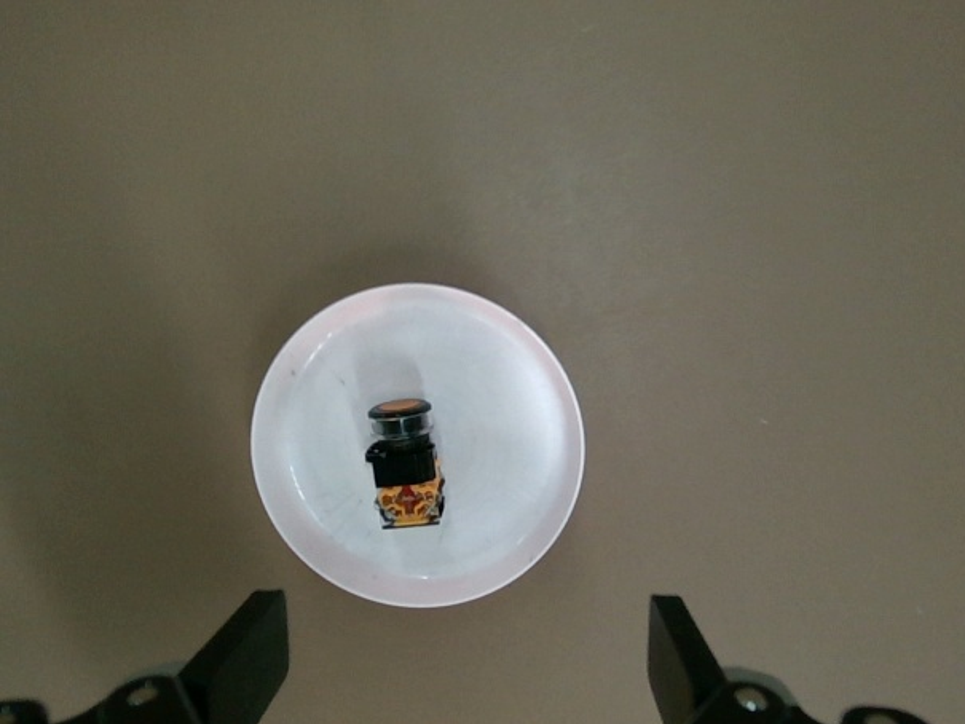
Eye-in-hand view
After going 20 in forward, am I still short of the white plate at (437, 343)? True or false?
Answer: false
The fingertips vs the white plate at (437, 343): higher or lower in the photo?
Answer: lower
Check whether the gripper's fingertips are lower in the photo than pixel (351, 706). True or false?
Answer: false
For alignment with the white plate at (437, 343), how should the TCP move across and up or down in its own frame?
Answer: left: 2.9 cm and up: 6.2 cm
